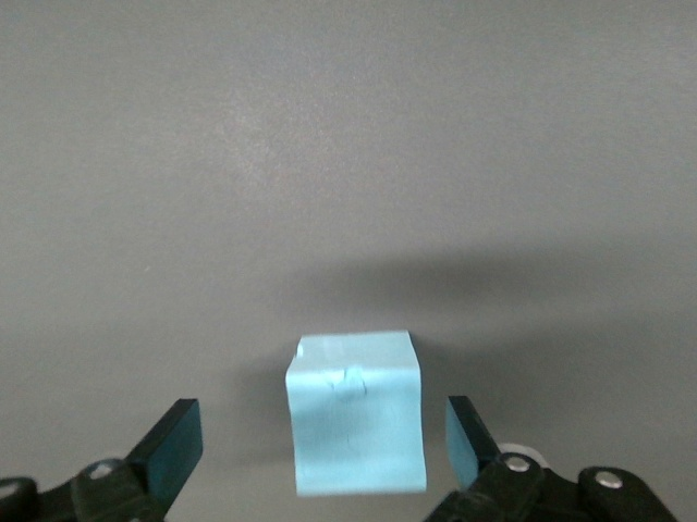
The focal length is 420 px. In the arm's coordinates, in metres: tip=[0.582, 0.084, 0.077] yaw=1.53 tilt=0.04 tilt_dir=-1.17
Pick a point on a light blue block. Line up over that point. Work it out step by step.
Light blue block: at (352, 383)
Spot straight below the gripper: (329, 405)
Gap right in the picture: about 0.010 m
Gap up in the picture: about 0.009 m
Picture right, in the arm's axes = (cos(yaw), sin(yaw)) = (cos(1.53), sin(1.53)) = (0.041, 0.999)
Picture up, in the arm's axes = (-sin(yaw), cos(yaw)) = (-0.999, 0.041)
Move = gap right * picture right + gap up * picture up = 0.010 * (0.041, 0.999) + 0.009 * (-0.999, 0.041) = (-0.009, 0.010) m
New position = tip + move = (0.582, 0.084) + (-0.009, 0.010) = (0.573, 0.094) m
Distance to move = sqrt((-0.009)^2 + 0.010^2) = 0.013 m
Lined up already (within 0.02 m)? 0.013 < 0.02, so yes
